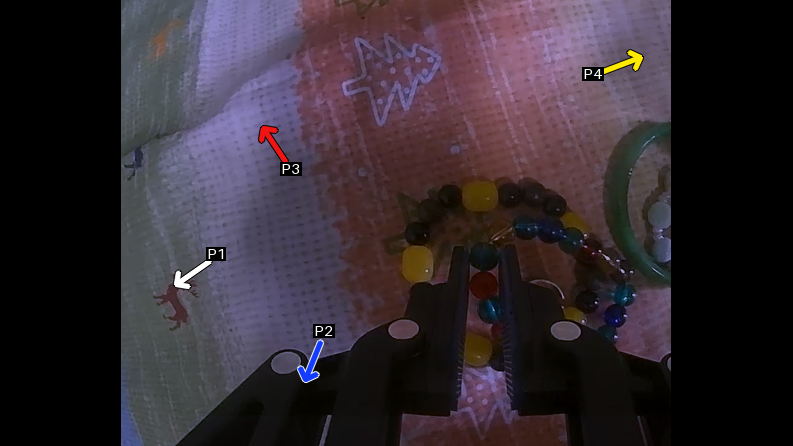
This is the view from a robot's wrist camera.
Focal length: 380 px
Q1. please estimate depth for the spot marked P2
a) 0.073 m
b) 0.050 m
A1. a) 0.073 m

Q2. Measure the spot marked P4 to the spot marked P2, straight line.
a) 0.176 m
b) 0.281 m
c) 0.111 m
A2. a) 0.176 m

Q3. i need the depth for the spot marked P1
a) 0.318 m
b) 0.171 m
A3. b) 0.171 m

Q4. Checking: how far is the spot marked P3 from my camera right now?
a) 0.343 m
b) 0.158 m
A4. b) 0.158 m

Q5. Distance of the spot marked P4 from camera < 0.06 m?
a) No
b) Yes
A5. a) No

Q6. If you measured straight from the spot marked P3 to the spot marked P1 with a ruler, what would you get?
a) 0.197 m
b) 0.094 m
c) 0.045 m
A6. b) 0.094 m

